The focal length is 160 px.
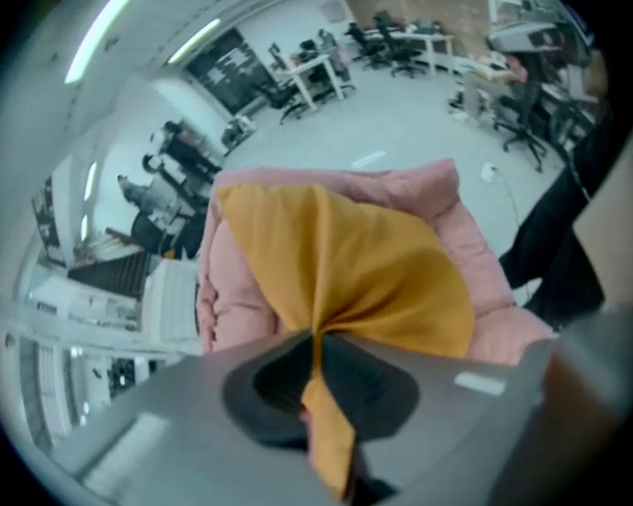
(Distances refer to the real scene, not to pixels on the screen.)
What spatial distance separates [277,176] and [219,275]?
253 millimetres

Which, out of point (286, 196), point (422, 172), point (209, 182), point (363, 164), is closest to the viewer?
point (286, 196)

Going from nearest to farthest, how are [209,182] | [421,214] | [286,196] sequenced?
[286,196] → [421,214] → [209,182]

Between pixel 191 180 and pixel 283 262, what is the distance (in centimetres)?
393.3

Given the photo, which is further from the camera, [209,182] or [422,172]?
[209,182]

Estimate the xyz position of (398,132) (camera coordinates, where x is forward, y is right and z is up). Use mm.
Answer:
(1256, 832, 1226)

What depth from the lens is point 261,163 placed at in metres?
2.034

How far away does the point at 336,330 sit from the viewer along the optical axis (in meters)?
0.103

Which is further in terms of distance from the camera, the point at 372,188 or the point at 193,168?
the point at 193,168

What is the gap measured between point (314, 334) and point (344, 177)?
15.65 inches

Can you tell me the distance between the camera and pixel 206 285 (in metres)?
0.222

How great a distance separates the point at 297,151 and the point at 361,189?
5.891ft

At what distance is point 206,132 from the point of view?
231.2 cm

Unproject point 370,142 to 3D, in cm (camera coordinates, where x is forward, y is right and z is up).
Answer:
(134.5, 54.3, 111.0)

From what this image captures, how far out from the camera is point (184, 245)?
1210 mm

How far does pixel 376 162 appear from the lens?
1.234m

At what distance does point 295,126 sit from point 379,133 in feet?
4.704

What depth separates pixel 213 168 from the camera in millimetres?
2361

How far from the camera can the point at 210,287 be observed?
0.222 meters

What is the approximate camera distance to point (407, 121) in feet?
4.131

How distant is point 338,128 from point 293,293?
7.210 feet

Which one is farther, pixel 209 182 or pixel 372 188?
pixel 209 182

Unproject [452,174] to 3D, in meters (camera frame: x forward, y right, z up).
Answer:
(0.363, 0.418, 0.244)
